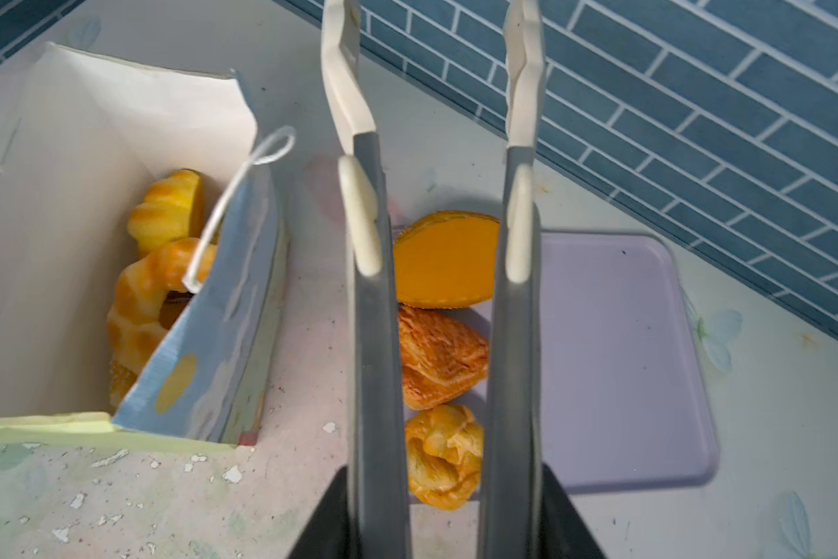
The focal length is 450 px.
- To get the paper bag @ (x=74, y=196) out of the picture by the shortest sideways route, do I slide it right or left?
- Left
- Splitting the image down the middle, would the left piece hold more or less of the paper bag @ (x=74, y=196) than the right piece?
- More
